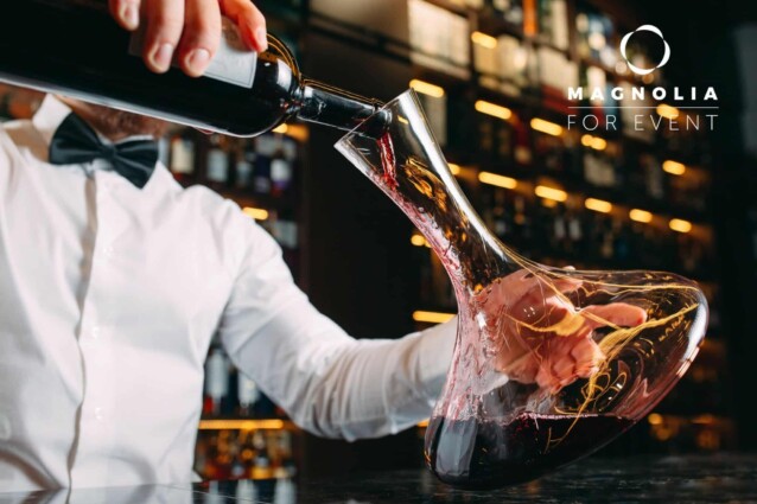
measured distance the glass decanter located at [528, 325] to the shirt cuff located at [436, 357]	26.3 centimeters
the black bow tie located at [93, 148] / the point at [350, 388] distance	39.6 centimeters
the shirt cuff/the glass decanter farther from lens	the shirt cuff
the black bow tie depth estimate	126.4 centimeters
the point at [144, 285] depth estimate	121.8 centimeters
